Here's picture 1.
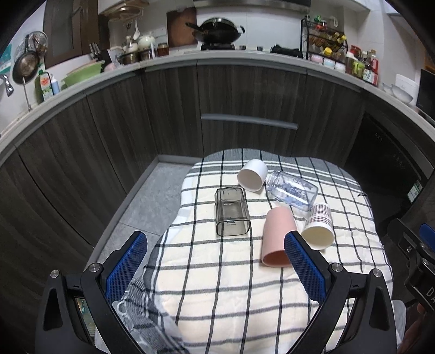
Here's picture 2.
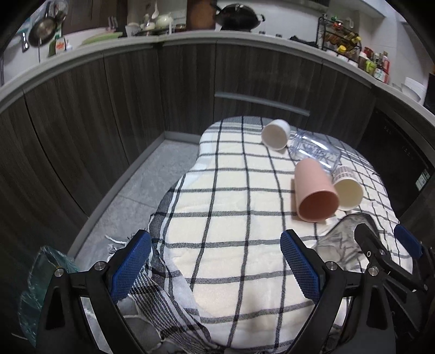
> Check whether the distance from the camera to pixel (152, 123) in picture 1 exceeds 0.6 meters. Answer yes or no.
Yes.
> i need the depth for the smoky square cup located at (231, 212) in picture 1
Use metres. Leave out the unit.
0.38
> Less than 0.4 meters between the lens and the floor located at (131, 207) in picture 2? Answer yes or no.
No.
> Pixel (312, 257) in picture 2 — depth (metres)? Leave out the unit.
0.07
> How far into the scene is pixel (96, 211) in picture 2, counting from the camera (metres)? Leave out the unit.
0.70
